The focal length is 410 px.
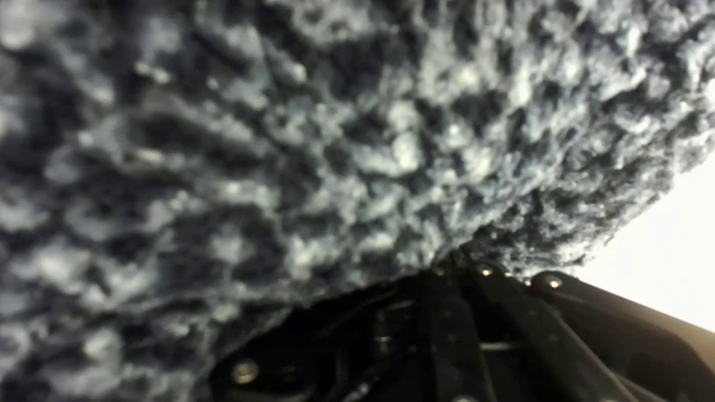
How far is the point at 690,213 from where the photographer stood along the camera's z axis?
0.898 ft

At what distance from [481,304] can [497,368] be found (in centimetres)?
2.6

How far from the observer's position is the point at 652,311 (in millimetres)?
106

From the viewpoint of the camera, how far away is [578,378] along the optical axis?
2.93 inches

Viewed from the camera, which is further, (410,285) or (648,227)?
(648,227)

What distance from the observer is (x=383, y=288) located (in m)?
0.113

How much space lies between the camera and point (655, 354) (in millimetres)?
97

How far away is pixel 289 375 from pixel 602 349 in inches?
3.16

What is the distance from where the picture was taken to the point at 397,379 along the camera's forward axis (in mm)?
86

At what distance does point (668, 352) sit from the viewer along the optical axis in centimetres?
9.5

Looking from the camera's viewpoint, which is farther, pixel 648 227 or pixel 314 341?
pixel 648 227

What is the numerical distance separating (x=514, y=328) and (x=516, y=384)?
0.53 inches

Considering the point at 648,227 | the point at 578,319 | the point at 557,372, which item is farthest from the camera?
the point at 648,227

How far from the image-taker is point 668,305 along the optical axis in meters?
0.282

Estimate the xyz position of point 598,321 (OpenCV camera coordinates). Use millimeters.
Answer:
(62, 31, 106)

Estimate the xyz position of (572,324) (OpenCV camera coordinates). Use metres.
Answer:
(0.058, 0.033, 0.111)

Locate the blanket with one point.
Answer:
[313,156]

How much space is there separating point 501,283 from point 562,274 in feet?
0.063
